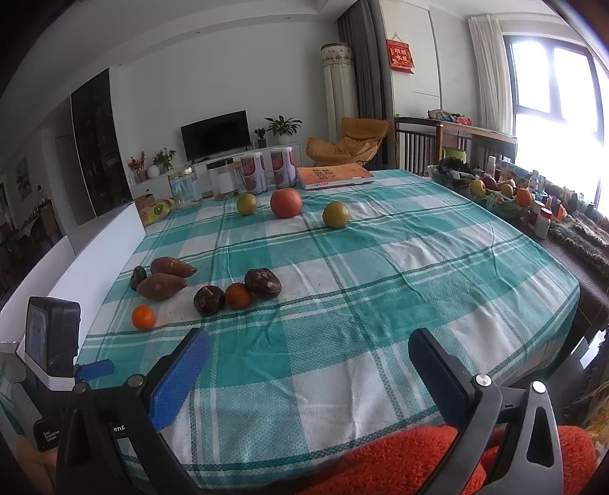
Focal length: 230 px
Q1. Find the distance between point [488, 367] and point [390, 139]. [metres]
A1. 2.6

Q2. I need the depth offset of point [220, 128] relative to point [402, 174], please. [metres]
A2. 1.7

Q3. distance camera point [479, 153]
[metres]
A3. 2.3

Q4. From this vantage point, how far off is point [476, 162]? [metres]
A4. 2.4

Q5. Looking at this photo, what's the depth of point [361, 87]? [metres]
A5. 2.1

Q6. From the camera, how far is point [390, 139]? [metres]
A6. 2.2

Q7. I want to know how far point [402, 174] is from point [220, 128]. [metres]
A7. 2.6

